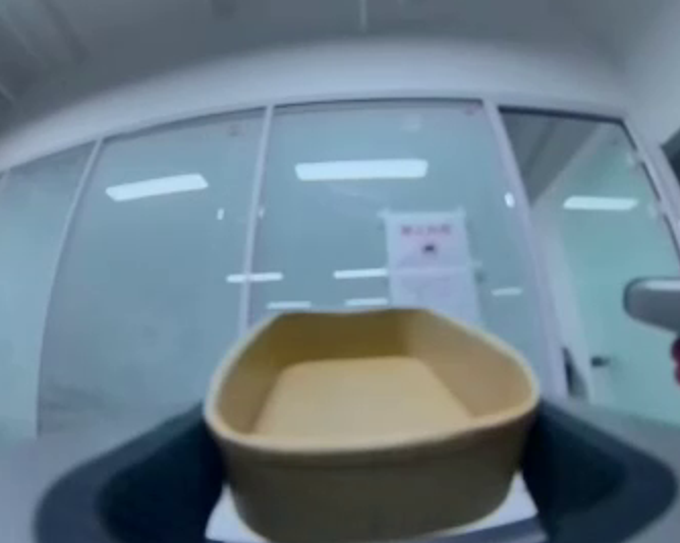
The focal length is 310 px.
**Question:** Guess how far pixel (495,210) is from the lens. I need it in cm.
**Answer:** 110.9 centimeters.

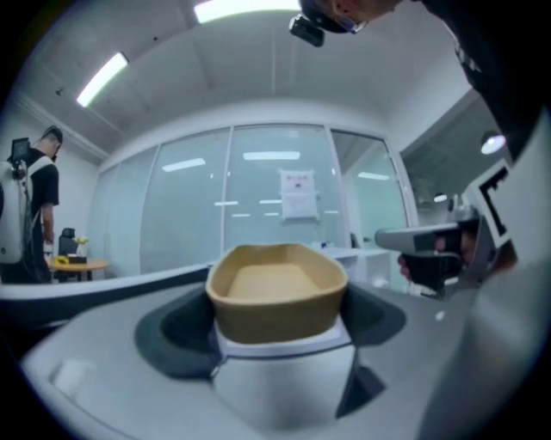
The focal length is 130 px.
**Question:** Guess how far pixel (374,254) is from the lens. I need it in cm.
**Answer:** 23.5 centimeters.

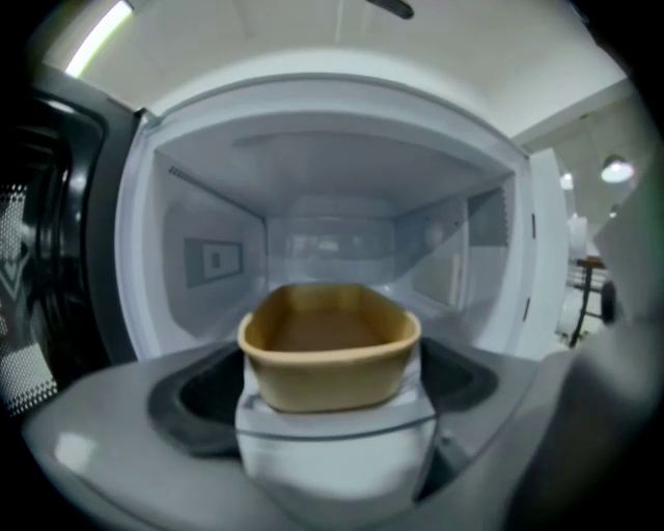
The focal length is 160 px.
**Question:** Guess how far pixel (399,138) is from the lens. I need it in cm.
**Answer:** 7.7 centimeters.

